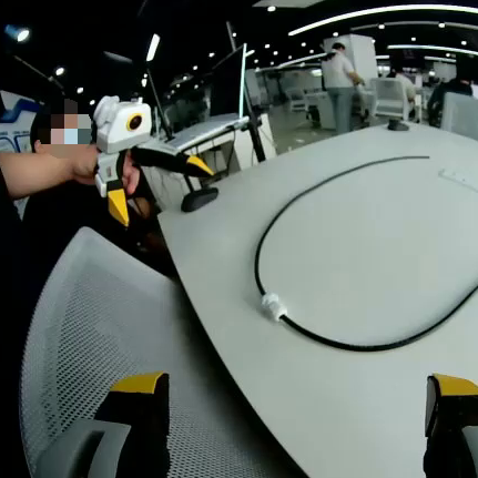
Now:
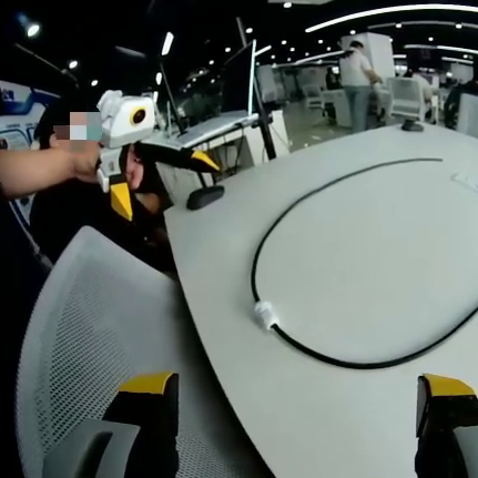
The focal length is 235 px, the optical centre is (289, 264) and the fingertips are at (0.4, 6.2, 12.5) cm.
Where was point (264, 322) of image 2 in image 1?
[273, 313]
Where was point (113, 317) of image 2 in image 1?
[117, 317]
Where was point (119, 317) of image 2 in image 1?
[122, 317]
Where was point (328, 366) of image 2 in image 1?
[337, 350]
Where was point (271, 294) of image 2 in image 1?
[276, 287]
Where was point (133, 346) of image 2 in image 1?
[139, 345]
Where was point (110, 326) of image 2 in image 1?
[114, 326]
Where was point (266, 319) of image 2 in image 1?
[274, 311]
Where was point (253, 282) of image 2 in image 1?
[257, 276]
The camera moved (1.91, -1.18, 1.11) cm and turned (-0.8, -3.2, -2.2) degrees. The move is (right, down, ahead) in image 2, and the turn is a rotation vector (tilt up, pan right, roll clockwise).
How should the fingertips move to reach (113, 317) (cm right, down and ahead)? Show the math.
In image 1: (117, 317)
Lens distortion: too large to triangulate
Depth by eye: about 22.0 cm
Right of the camera: about -21.3 cm
Down from the camera: about 6.4 cm
From the fingertips = (right, down, depth) - fingertips = (-21.3, 6.4, 22.0) - (0.4, 6.2, 12.5) = (-21.7, 0.2, 9.5) cm
Between the fingers? no
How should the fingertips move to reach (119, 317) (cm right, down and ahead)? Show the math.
In image 1: (122, 317)
Lens distortion: too large to triangulate
Depth by eye: about 22.8 cm
Right of the camera: about -21.0 cm
Down from the camera: about 6.5 cm
From the fingertips = (right, down, depth) - fingertips = (-21.0, 6.5, 22.8) - (0.4, 6.2, 12.5) = (-21.4, 0.3, 10.3) cm
Between the fingers? no
